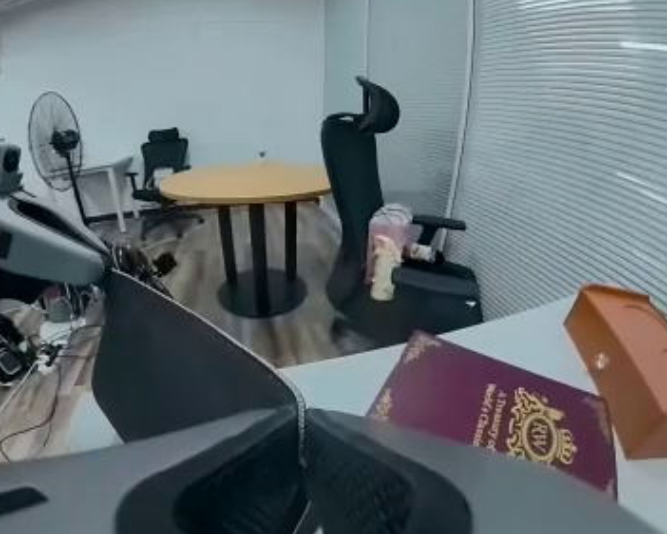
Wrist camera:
Input: Depth to point (304, 335), please.
Output: 4.7 feet.
Input: Depth to point (396, 312), please.
Output: 3.1 feet.
Input: Depth to point (331, 263), please.
Output: 7.1 feet.
Input: Depth to point (289, 111), please.
Output: 9.4 feet.
Input: Depth to point (251, 316), please.
Output: 5.1 feet.
Input: Depth to point (375, 259), please.
Output: 3.2 feet.
